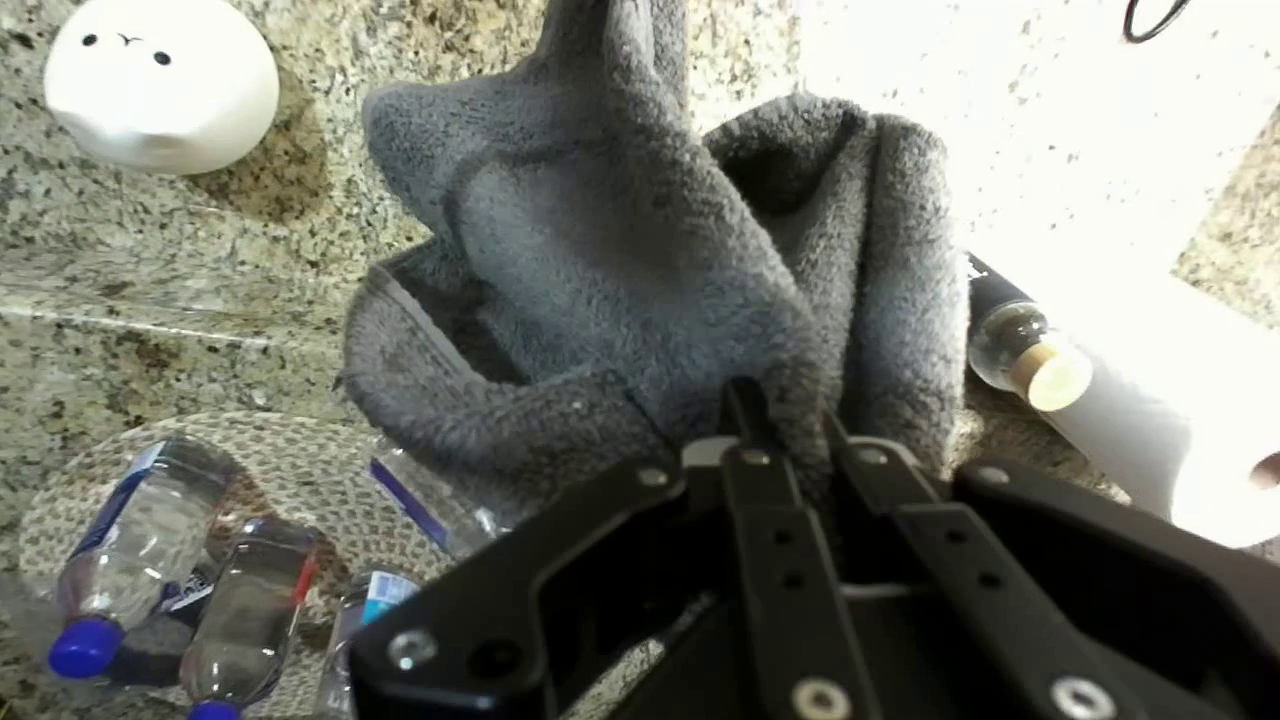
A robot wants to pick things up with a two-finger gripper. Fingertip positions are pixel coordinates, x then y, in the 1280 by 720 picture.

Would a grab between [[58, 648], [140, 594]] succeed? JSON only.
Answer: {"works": true}

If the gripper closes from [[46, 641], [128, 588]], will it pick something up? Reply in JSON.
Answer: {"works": true}

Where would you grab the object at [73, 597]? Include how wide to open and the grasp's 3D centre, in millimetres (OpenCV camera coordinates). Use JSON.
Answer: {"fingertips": [[52, 589], [151, 641]], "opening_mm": 64, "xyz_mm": [-327, 154, 444]}

